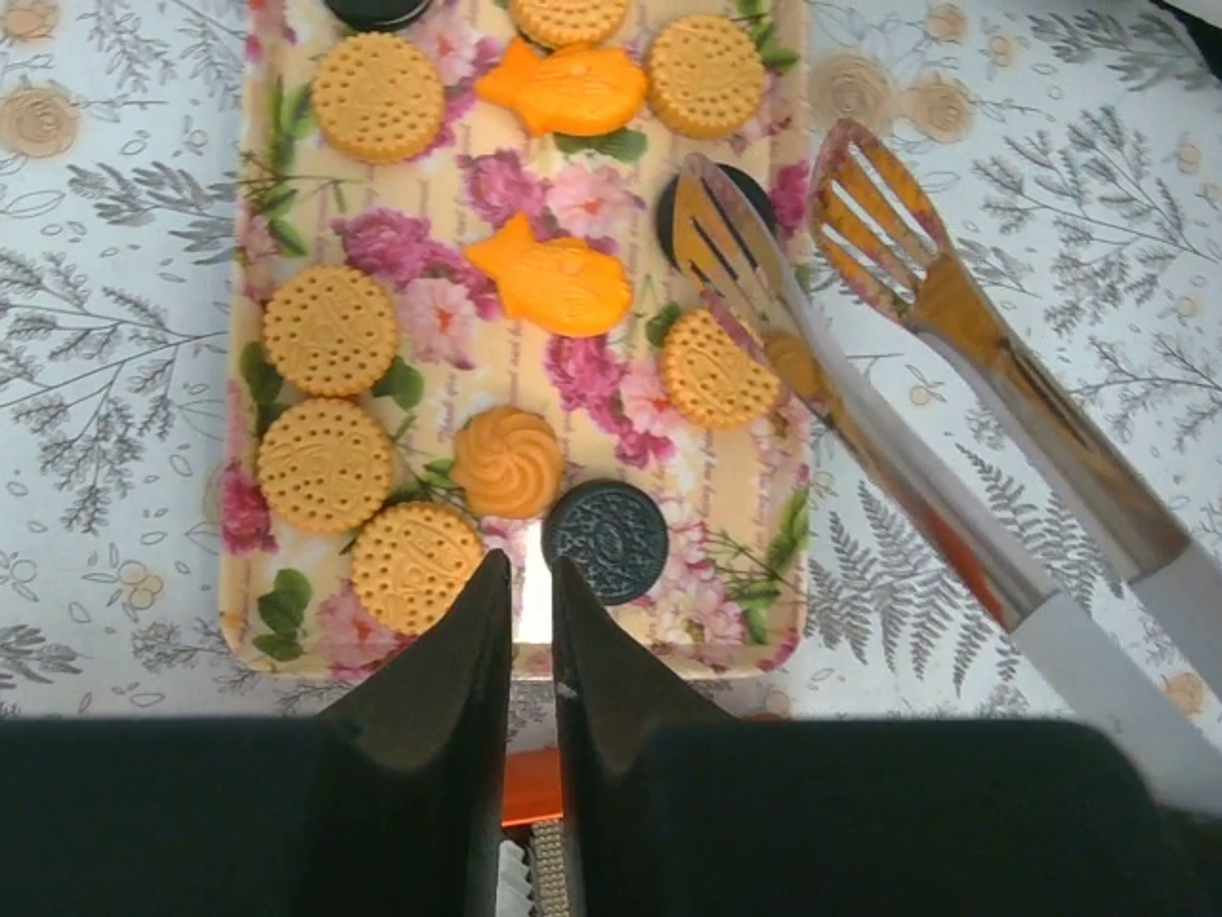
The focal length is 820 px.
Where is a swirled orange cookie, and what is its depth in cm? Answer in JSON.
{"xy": [505, 447], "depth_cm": 29.5}
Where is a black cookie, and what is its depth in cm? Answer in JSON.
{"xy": [606, 524], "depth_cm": 30.1}
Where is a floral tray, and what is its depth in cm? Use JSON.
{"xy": [388, 218], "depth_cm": 30.9}
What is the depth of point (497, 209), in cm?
31.4
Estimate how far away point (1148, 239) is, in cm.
35.8
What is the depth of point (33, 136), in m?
0.297
